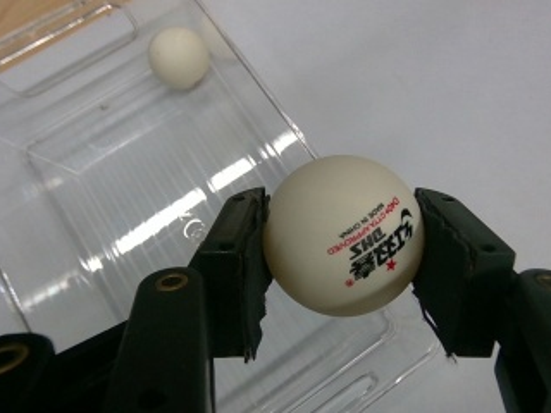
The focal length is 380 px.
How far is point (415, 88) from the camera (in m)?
0.276
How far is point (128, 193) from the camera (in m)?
0.258
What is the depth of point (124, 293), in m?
0.245
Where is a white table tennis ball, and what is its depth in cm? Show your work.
Position in the image: (179, 59)
Edges: (158, 77), (198, 37)
Size in pixels = sqrt((198 - 158)**2 + (77 - 37)**2) = 57 px
Real size ~ 3.8 cm
Distance from the camera = focal length * real size / size in pixels = 380 * 3.8 / 57 = 25.3 cm
